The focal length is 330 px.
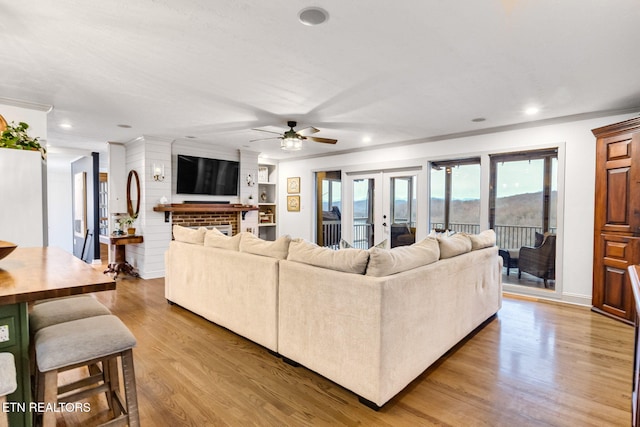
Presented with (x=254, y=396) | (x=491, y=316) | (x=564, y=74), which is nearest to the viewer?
(x=254, y=396)

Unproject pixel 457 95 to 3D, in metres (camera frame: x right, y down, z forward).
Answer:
(1.46, -1.25, 3.46)

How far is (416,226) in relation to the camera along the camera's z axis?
5766 millimetres

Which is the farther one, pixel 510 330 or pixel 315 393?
pixel 510 330

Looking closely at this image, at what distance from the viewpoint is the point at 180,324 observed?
3398mm

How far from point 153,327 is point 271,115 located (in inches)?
111

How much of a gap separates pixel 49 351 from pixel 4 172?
278 centimetres

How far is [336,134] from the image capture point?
5348 mm

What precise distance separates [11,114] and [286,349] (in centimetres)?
397

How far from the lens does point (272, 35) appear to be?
2.27m

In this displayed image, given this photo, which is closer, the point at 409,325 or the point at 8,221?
the point at 409,325

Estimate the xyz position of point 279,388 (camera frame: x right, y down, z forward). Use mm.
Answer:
(-278, 1202, 2236)

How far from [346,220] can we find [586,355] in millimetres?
4610

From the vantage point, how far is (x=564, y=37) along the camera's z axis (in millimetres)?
2258

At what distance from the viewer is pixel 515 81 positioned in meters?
3.05

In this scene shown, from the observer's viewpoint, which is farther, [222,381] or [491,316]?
[491,316]

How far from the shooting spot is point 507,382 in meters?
2.34

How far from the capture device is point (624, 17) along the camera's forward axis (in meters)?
2.02

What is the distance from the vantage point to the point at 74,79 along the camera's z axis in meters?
3.02

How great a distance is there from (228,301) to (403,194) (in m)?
4.02

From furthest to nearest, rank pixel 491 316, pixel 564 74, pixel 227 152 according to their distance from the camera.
pixel 227 152
pixel 491 316
pixel 564 74

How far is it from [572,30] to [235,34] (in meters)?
2.27

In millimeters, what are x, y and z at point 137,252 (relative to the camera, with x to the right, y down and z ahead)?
(-3258, 696, 5812)
